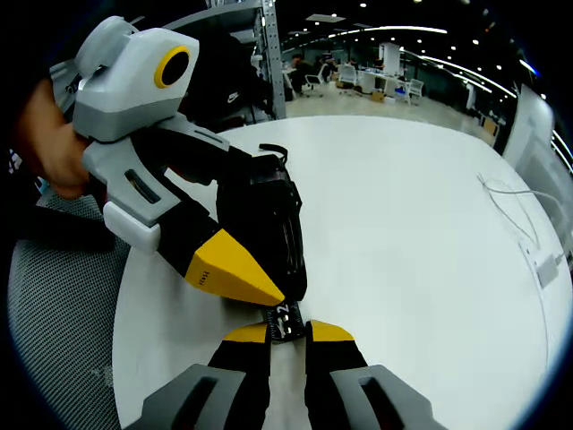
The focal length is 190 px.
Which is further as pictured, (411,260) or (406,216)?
(406,216)

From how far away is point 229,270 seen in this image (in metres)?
0.08

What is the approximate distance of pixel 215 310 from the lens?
0.441ft

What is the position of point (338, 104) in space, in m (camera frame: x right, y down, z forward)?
(0.872, -2.098, 2.673)

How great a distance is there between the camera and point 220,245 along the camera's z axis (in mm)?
82

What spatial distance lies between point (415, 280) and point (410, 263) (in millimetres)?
16

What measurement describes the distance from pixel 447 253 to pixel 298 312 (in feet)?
0.51

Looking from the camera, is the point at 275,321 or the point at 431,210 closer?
the point at 275,321

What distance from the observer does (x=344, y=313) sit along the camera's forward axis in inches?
4.86

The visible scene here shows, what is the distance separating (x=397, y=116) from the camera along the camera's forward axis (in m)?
2.31

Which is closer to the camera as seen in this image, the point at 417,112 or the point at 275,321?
the point at 275,321

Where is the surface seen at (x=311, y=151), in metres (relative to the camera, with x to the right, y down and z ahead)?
(0.034, -0.110, 0.260)

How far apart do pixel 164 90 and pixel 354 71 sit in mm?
4531

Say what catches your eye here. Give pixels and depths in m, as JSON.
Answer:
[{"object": "tape measure", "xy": [284, 322], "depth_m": 0.106}]

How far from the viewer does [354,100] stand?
9.251ft

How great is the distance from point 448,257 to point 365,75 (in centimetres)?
441.1

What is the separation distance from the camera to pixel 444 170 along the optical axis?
0.717ft

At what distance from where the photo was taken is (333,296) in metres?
0.13
